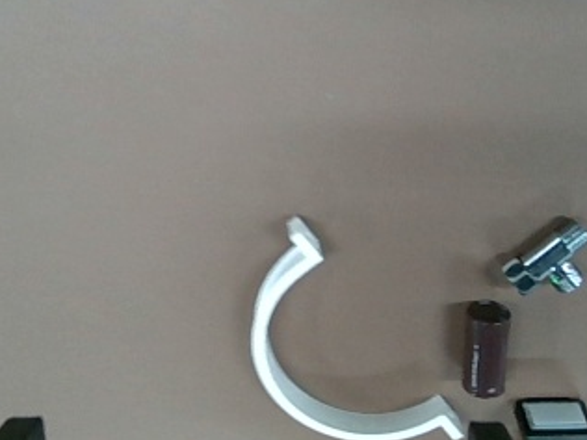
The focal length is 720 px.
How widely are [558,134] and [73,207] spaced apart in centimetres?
31.5

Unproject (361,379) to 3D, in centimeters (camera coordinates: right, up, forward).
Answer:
(4.9, -11.4, 52.2)

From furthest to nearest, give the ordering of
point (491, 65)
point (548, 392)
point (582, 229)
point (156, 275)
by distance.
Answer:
point (548, 392) > point (156, 275) > point (582, 229) > point (491, 65)

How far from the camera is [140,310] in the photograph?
504mm

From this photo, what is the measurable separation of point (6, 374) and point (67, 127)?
19.7 centimetres

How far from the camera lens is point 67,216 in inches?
18.79

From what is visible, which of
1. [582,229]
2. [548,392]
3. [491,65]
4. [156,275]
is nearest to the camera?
[491,65]

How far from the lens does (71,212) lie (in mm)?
476

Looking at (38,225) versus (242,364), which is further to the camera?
(242,364)

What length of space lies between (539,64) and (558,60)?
0.44 inches

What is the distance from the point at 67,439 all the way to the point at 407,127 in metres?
0.343

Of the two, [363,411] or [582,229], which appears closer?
[582,229]

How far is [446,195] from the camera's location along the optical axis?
1.530 feet

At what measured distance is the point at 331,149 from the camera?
1.495 ft

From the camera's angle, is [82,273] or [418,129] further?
[82,273]

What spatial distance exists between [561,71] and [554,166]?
6.1 cm

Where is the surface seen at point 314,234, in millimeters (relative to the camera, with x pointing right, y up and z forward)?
(14, -9, 478)

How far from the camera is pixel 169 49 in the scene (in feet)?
1.419

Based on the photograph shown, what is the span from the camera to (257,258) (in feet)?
1.596

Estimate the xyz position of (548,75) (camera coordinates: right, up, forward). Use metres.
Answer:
(0.156, 0.089, 0.434)

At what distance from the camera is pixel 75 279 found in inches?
19.50

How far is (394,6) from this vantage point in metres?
0.420

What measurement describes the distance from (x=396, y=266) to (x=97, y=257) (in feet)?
0.662
